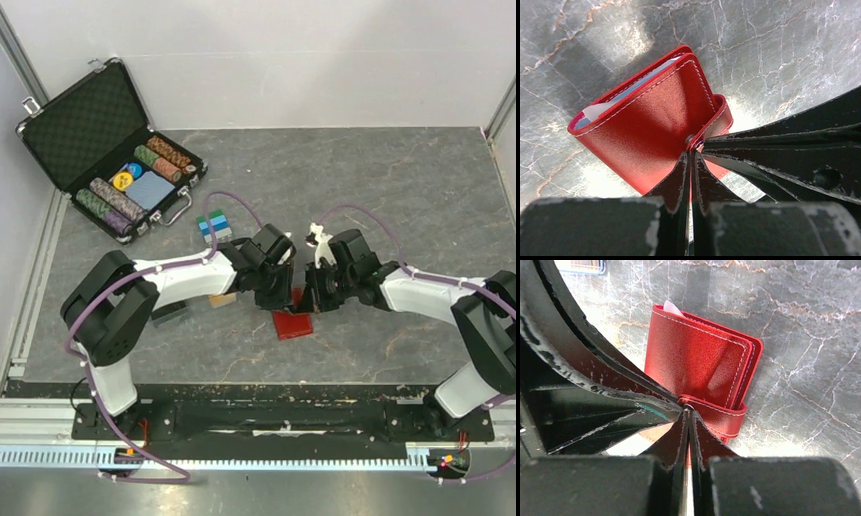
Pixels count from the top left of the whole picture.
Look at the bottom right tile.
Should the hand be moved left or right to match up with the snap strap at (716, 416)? right
